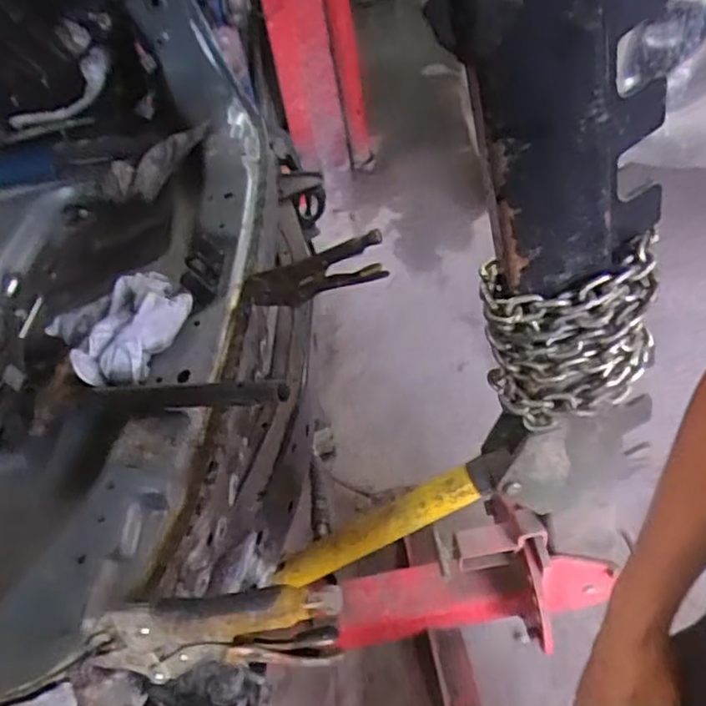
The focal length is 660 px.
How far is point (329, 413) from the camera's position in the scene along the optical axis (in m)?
1.606

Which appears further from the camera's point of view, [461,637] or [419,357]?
[419,357]

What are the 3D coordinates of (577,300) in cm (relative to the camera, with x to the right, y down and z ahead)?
(24.9, -5.8, 73.0)

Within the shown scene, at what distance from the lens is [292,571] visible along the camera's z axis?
106.5 cm

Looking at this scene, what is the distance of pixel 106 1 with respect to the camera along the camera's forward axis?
1.194m

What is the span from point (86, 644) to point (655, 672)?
423mm

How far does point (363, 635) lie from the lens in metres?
1.185

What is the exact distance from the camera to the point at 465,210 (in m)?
2.200

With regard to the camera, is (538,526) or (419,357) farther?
(419,357)

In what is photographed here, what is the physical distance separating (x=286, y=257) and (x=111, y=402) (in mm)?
424

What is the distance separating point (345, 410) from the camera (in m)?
1.635

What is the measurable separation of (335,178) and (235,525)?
1.829 m

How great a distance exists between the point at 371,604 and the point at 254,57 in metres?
1.580

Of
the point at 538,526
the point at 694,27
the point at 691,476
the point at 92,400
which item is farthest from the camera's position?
the point at 694,27

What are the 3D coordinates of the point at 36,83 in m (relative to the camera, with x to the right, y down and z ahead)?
(-0.629, -0.536, 1.309)

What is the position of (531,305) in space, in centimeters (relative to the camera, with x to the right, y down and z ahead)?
(19.9, -5.3, 73.6)

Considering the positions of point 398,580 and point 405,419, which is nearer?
point 398,580

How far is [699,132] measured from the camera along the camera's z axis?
137.8 centimetres

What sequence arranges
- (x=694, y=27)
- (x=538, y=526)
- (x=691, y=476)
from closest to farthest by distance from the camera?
(x=691, y=476) → (x=538, y=526) → (x=694, y=27)

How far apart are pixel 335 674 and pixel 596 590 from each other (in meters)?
0.513

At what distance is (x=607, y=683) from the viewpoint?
475 millimetres

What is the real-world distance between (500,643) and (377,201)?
4.915 feet

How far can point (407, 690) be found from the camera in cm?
124.9
